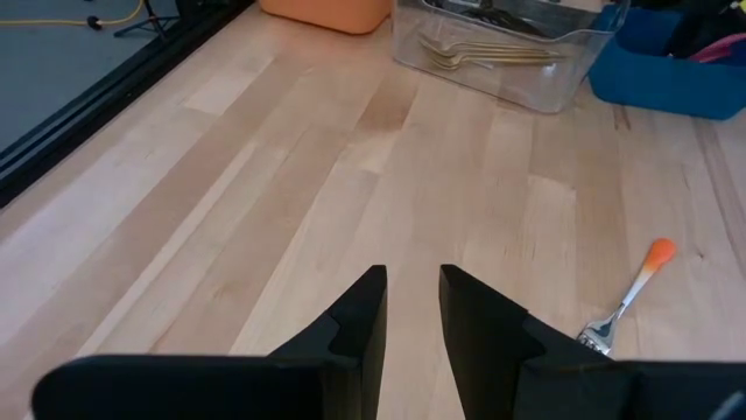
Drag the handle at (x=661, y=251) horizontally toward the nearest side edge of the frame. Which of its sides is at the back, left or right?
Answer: left
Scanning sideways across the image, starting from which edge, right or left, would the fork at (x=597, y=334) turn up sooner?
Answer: right
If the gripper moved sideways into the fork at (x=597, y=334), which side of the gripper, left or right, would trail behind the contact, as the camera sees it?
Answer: left
